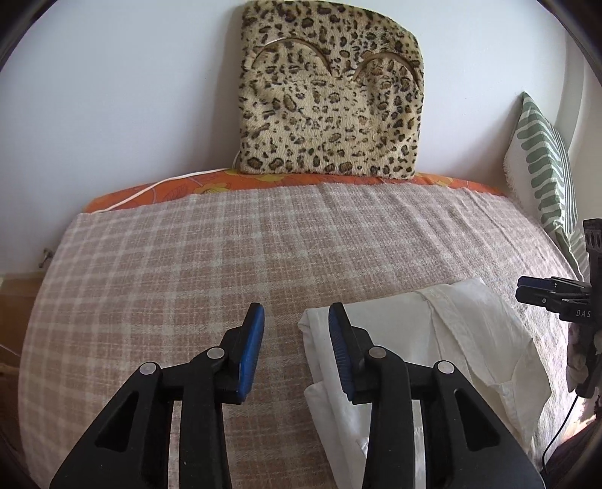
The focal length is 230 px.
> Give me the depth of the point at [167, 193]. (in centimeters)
approximately 34.1 cm
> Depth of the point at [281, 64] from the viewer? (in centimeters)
approximately 29.3 cm
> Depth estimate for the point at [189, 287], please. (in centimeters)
approximately 21.7 cm
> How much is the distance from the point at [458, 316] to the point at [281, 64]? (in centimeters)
approximately 43.0 cm
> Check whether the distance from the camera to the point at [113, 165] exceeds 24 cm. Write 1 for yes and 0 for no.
1
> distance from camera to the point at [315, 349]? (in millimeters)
approximately 177 mm
